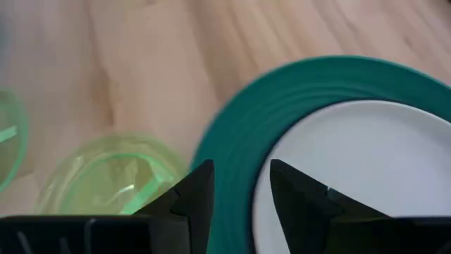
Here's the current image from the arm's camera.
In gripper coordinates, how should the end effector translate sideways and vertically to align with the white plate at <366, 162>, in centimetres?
right 11.5 cm; down 4.3 cm
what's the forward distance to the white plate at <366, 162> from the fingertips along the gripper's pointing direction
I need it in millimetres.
~81 mm
